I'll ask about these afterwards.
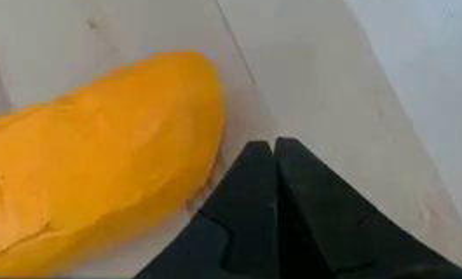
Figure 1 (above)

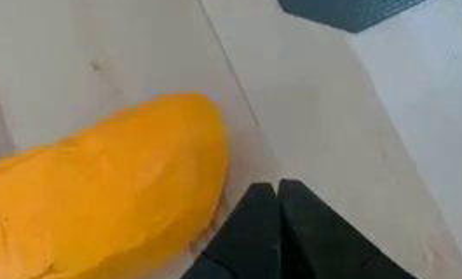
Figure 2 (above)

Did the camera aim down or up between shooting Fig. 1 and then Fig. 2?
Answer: up
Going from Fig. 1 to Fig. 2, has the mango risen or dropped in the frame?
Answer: dropped
